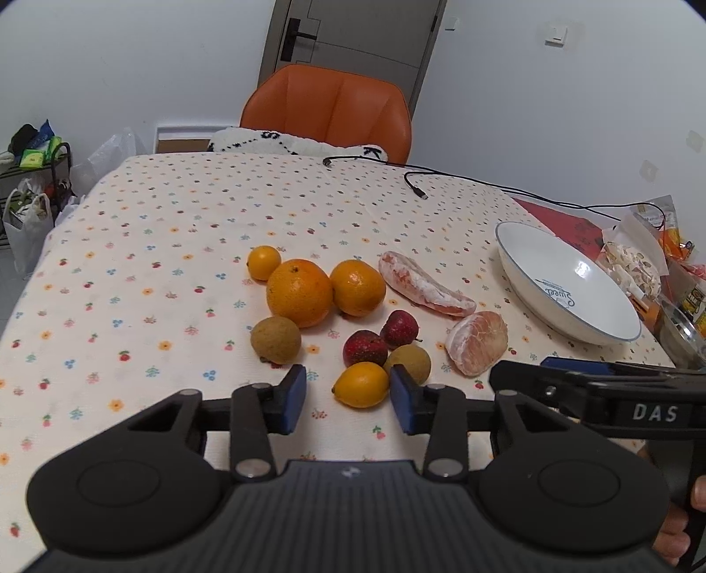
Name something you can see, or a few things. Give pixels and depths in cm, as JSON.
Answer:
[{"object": "flowered tablecloth", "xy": [154, 246], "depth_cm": 23.1}, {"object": "small yellow kumquat", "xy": [361, 385], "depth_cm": 15.9}, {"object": "white plate", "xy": [521, 282], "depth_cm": 26.5}]

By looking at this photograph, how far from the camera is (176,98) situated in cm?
120.3

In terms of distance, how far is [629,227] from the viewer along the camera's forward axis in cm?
40.6

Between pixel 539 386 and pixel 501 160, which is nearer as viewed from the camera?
pixel 539 386

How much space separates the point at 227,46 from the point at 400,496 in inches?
67.40

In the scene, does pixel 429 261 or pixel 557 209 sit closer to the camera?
pixel 429 261

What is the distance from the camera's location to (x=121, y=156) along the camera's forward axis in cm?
106.9

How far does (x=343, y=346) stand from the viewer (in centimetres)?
18.4

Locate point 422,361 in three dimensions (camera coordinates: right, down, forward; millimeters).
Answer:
(39, 36, 176)

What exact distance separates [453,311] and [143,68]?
169.2 cm

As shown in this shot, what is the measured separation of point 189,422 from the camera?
0.248 ft

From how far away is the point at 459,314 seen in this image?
24.0cm

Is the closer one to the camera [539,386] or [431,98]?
[539,386]

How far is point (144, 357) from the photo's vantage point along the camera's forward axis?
0.154 meters

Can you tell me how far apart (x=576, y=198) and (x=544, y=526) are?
1.145 metres

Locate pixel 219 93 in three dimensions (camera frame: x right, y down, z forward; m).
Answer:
(-0.634, -0.971, 1.276)

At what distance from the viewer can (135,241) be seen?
22.7cm

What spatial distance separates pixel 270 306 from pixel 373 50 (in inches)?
67.91
